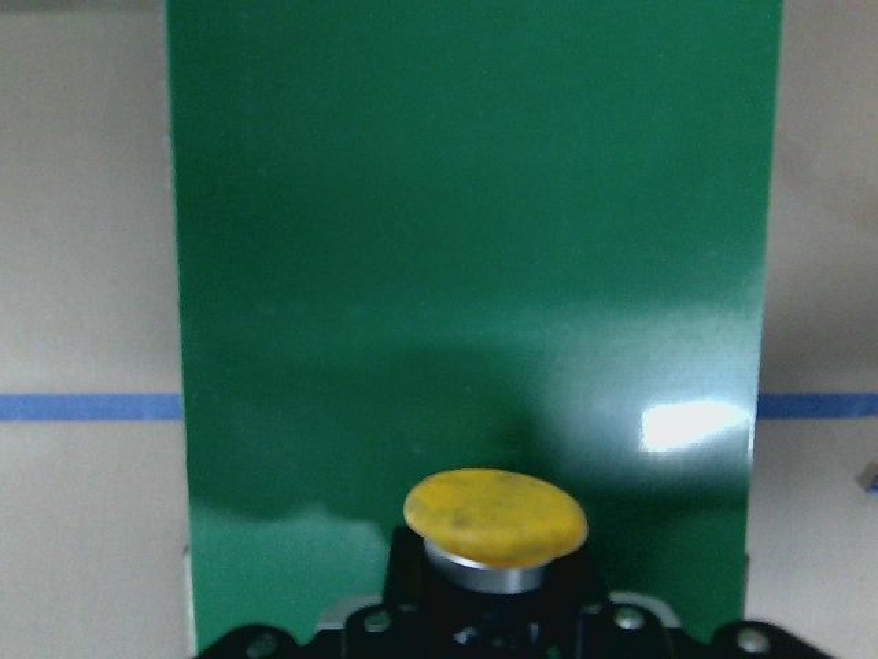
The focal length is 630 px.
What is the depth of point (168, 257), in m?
0.225
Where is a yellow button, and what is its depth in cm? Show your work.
Position in the image: (504, 521)
Opposite edges: (406, 501), (584, 536)
Apparent span = sqrt((584 - 406)^2 + (536 - 501)^2) = 181 px
Real span: about 4.1 cm
Distance = focal length * real span / apparent span = 630 * 4.1 / 181 = 14.3 cm
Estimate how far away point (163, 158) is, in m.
0.221
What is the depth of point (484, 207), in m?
0.156
